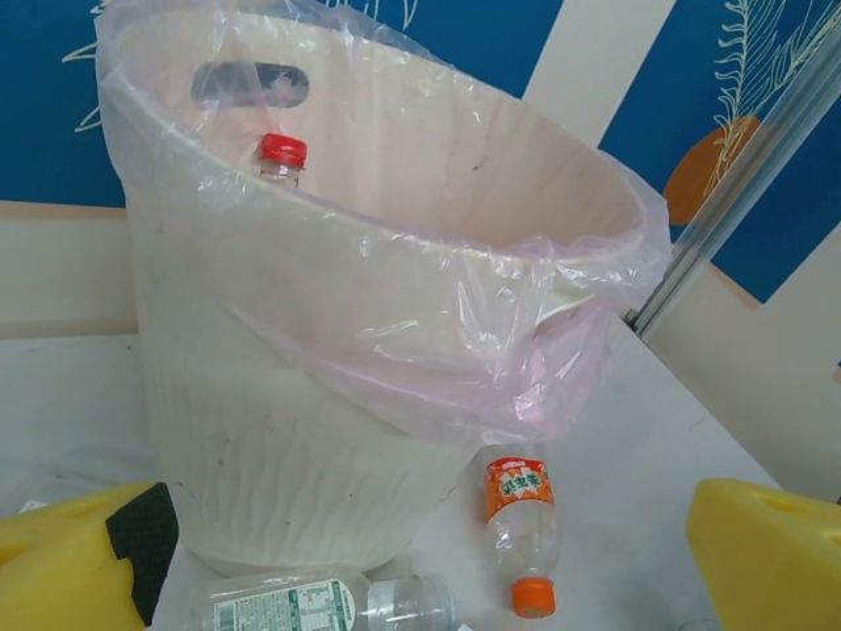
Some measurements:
Operator: If this image were mirrored left-to-right, would the white-labelled bottle located at (x=309, y=605) then be to the left or right of the orange-capped bottle located at (x=519, y=525)?
Robot: right
Operator: If the white-labelled bottle located at (x=309, y=605) were shoved sideways into the orange-capped bottle located at (x=519, y=525), which side of the white-labelled bottle located at (x=309, y=605) would take the hit, right or left, as the camera sees it?
Robot: right
